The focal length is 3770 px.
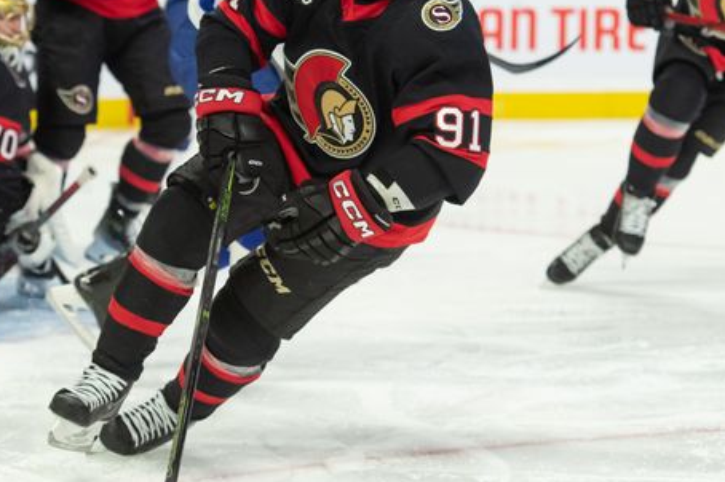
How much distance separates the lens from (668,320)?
8.29m

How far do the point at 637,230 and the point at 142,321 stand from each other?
342cm

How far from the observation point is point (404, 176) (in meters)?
5.15

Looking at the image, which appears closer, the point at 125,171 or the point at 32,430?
the point at 32,430

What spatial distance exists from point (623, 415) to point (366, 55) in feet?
4.59

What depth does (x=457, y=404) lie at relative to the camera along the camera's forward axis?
674cm

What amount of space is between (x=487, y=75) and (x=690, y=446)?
1111mm

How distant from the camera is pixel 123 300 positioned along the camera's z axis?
5653 mm

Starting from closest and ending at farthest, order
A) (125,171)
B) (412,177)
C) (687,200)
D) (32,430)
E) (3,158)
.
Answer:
(412,177) < (32,430) < (3,158) < (125,171) < (687,200)

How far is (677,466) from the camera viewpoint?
590 cm

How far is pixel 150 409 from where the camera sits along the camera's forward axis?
5.89 m

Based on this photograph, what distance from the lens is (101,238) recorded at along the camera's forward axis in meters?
9.31

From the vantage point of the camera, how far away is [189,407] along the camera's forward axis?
5.16m

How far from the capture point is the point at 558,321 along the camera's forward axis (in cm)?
824

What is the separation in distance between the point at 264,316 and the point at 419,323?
2.64 meters

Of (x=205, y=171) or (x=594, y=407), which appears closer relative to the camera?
(x=205, y=171)

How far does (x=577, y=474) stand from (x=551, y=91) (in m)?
10.3

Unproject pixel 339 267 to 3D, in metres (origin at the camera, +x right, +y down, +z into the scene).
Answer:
(-0.03, 0.04, 5.50)

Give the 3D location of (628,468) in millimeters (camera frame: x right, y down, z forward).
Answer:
(414, 354, 5886)

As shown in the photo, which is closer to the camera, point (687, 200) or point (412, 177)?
point (412, 177)

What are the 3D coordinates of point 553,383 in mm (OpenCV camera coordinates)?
(357, 267, 7072)

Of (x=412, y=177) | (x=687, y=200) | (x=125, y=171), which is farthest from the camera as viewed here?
(x=687, y=200)

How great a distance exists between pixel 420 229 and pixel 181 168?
0.41 metres
